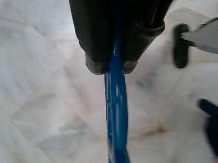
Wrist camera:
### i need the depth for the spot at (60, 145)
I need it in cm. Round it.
61

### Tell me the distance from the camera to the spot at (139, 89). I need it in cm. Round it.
60

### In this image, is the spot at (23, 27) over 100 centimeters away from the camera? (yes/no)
No.

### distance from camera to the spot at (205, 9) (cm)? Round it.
57

